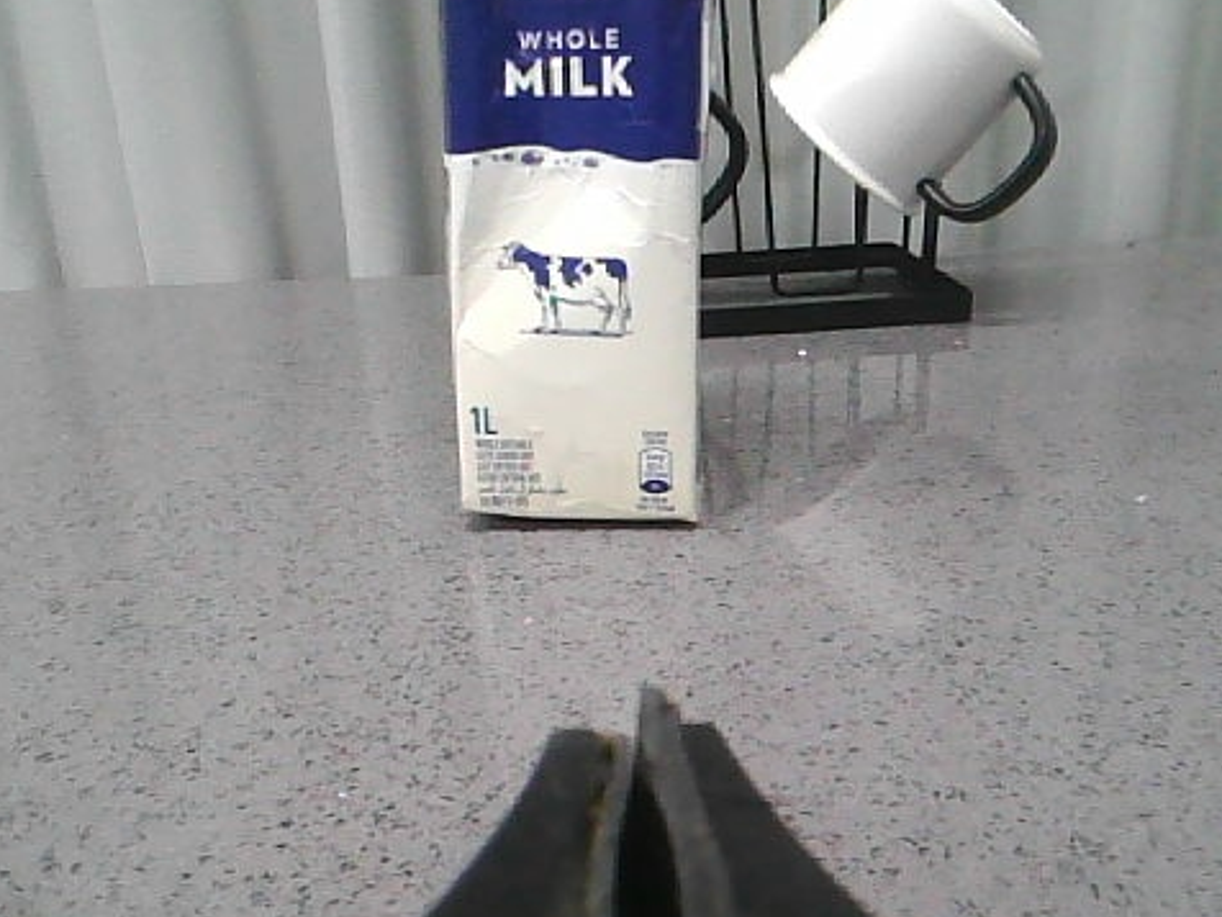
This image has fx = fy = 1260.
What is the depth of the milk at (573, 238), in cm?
36.2
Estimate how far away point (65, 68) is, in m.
0.71
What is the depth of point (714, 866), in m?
0.09
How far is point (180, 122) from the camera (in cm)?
72.0
